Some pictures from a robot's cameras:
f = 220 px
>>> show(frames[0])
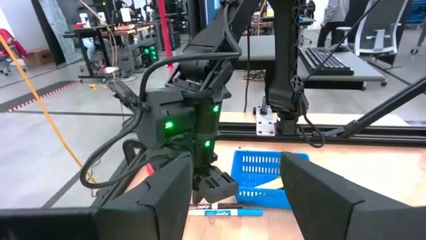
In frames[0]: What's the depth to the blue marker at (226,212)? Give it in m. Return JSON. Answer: {"answer_m": 0.40}
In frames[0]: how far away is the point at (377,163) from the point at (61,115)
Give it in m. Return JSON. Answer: {"answer_m": 3.64}
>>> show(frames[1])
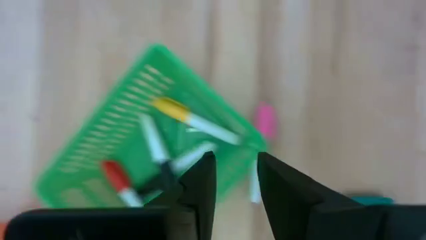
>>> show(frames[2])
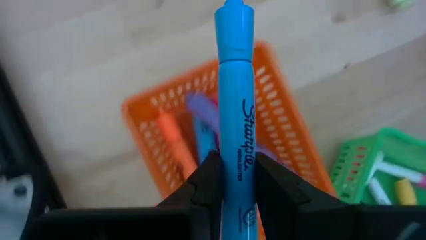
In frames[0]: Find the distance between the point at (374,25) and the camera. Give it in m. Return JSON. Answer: {"answer_m": 2.59}
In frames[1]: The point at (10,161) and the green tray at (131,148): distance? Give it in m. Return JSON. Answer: {"answer_m": 0.14}
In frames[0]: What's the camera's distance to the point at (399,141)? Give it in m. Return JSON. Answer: {"answer_m": 0.53}
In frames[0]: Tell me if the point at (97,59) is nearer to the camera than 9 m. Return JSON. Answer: {"answer": true}
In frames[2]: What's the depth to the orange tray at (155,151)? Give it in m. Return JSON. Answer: {"answer_m": 0.16}
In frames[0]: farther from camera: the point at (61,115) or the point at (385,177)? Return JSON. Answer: {"answer": "point at (61,115)"}
